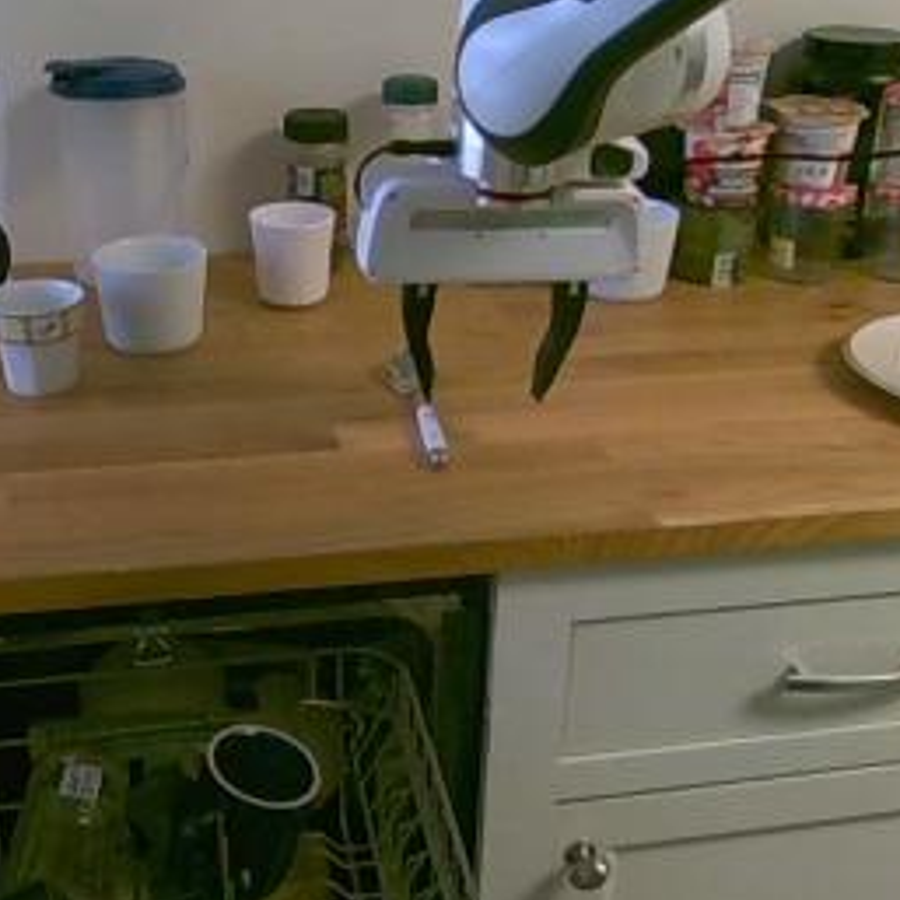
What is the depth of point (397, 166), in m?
0.933
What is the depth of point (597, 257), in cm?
96.9
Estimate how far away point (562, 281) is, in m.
0.982
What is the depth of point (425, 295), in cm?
97.4
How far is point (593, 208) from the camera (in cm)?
95.3
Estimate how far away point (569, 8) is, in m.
0.731
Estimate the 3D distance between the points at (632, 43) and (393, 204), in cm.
24.7
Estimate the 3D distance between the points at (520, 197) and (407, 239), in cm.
7.9
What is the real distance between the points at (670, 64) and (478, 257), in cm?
20.9
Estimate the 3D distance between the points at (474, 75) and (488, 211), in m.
0.181
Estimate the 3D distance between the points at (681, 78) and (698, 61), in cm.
1.6
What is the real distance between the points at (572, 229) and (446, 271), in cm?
9.0
